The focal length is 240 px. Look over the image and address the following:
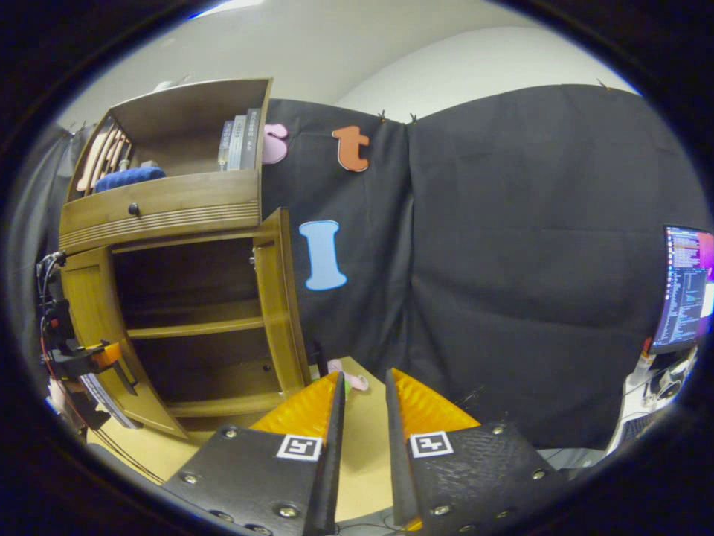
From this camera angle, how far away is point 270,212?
83.1cm

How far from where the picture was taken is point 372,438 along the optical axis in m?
0.439

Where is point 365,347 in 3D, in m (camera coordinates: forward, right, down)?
(1.033, 0.039, 0.411)

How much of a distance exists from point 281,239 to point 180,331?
424 millimetres

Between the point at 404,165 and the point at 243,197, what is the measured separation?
3.054 ft

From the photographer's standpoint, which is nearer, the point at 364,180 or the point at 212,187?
the point at 212,187

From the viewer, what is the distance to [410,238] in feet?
3.656

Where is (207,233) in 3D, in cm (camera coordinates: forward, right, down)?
(40.0, -29.5, -7.9)

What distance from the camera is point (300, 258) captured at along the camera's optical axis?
88.1 cm

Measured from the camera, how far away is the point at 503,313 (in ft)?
2.395

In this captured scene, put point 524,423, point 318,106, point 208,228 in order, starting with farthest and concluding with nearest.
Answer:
point 318,106 → point 524,423 → point 208,228

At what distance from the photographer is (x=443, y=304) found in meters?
0.968

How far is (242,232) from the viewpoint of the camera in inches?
17.11

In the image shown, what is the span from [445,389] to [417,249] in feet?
2.616

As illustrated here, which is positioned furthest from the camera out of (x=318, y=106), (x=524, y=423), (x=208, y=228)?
(x=318, y=106)

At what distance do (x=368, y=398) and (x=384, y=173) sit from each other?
1063 mm

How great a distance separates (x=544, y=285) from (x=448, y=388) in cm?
70.4

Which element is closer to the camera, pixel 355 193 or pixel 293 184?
pixel 293 184

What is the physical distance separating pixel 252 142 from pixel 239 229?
303 millimetres

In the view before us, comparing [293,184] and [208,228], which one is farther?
[293,184]

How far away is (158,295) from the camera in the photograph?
57.9 cm

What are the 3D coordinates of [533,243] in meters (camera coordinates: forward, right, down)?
(0.639, 0.595, -0.100)

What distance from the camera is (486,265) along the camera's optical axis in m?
0.801
